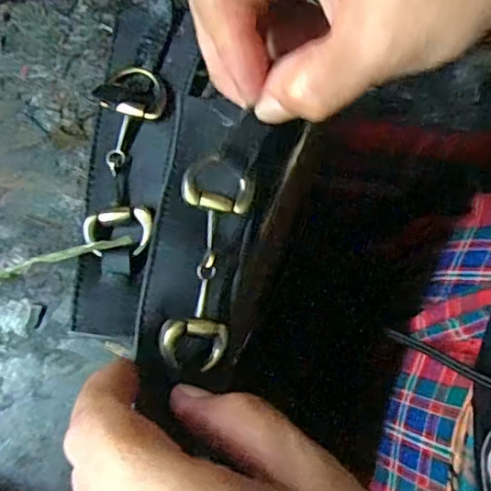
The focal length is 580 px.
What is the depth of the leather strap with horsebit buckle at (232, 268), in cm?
20.9
